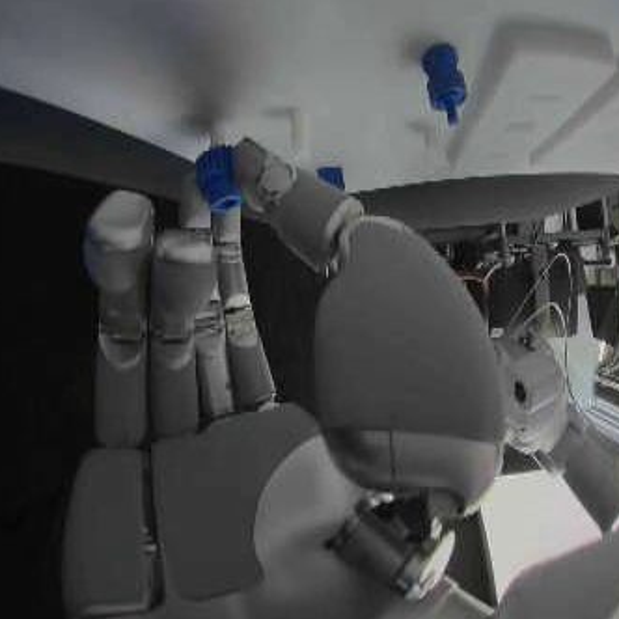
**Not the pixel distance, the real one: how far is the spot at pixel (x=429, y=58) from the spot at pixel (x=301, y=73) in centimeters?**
4.9

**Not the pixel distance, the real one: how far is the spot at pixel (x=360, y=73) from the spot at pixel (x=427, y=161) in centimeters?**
11.2

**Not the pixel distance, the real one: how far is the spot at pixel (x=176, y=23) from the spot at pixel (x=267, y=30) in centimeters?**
2.9

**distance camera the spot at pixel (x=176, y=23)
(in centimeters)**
4.6

